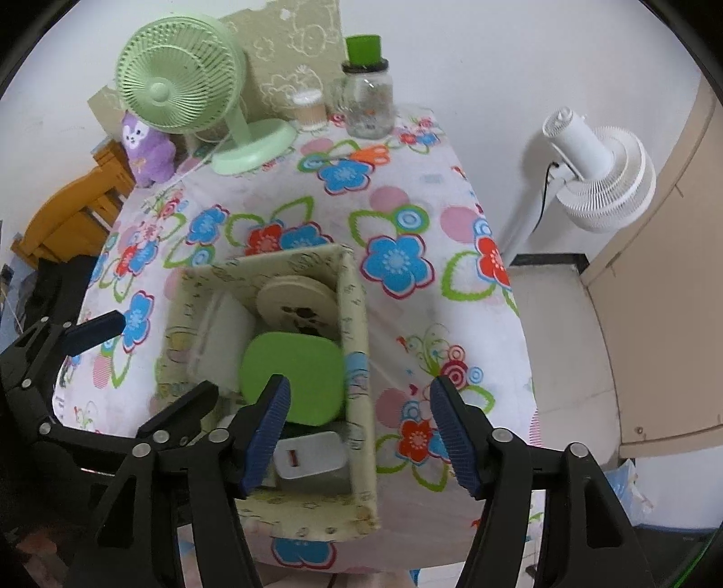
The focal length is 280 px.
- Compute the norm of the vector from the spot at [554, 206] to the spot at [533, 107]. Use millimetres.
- 428 mm
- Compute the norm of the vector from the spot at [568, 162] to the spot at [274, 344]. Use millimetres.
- 639 mm
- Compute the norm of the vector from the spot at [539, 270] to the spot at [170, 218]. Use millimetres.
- 1352 mm
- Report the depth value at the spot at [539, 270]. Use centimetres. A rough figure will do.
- 108 cm
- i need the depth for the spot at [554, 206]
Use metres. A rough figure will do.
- 0.74 m
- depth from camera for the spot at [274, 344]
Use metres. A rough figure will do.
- 0.22 m
